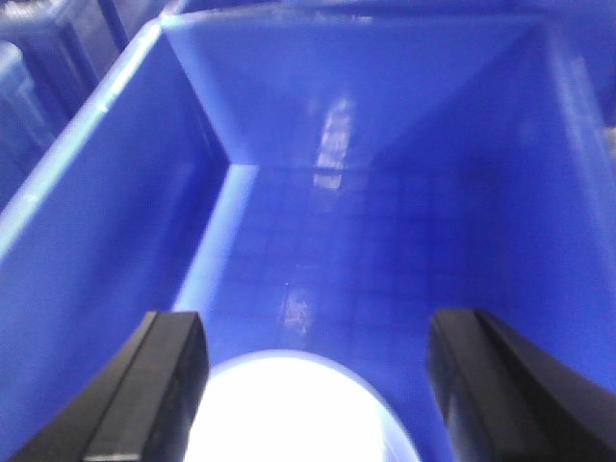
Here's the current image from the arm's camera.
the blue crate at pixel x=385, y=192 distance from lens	50.5 centimeters
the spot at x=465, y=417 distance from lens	8.8 centimeters
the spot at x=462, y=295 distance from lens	41.2 centimeters
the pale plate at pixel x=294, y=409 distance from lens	34.5 centimeters
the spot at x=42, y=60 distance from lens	49.8 centimeters
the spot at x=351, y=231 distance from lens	47.4 centimeters
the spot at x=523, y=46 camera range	40.2 centimeters
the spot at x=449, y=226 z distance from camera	46.4 centimeters
